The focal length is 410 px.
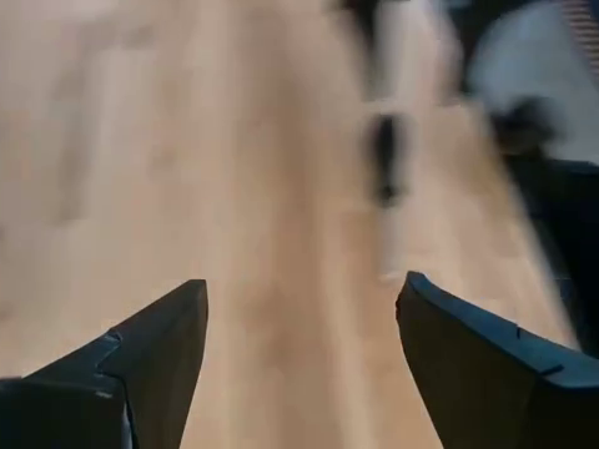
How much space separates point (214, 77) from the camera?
0.350 meters

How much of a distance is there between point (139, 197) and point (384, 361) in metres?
0.204

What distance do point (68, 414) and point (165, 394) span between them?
0.033 meters

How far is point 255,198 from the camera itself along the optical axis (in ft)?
1.006

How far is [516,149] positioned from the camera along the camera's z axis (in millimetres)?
436

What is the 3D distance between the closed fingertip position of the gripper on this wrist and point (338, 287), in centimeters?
19.1

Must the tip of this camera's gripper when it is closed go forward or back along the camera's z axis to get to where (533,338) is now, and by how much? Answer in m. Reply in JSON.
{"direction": "back", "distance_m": 0.035}

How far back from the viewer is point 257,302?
26.9 cm

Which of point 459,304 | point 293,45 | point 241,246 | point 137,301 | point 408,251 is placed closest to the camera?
point 459,304

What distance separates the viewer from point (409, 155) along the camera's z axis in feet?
1.289

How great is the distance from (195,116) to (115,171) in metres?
0.083

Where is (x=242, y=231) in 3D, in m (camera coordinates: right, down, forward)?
(-0.042, 0.005, 0.290)

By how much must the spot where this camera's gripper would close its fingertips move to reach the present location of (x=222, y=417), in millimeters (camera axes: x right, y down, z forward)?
(-45, 92, 119)

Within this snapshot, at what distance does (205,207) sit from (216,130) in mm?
74

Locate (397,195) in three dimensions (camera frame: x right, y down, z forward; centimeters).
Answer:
(8.4, -2.6, 36.2)

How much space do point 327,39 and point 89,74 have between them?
24.6 cm

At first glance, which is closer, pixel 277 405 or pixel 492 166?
pixel 277 405

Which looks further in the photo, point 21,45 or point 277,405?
point 21,45

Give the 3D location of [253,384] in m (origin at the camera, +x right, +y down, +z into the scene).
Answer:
(-0.028, 0.098, 0.244)

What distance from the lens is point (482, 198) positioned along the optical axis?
0.400m

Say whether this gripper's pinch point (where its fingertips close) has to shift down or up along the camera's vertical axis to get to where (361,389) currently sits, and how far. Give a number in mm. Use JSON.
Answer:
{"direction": "down", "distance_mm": 89}

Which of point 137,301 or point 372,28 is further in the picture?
point 372,28

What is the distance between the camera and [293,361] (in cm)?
26.0

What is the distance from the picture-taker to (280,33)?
1.345 ft

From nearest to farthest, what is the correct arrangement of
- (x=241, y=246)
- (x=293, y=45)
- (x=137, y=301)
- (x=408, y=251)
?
(x=137, y=301), (x=241, y=246), (x=408, y=251), (x=293, y=45)

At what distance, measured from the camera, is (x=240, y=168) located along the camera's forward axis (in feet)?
1.033

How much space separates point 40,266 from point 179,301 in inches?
7.60
